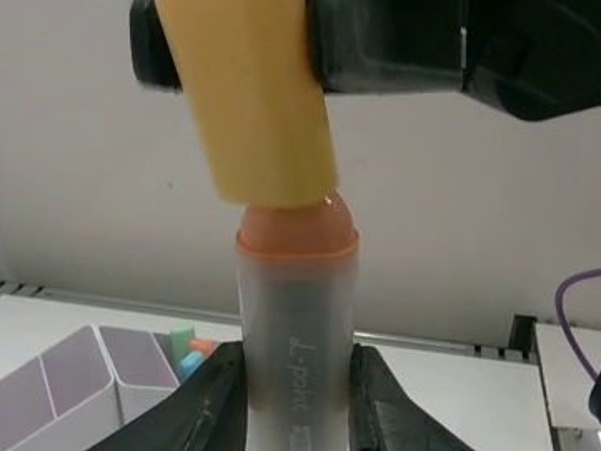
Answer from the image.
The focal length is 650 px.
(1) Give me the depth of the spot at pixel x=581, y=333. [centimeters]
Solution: 79
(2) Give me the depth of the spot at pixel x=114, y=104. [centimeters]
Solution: 81
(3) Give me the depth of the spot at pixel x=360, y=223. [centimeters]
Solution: 82
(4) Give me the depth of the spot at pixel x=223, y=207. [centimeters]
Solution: 84
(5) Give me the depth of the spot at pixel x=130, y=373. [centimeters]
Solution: 54
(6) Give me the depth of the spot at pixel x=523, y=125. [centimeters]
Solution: 73
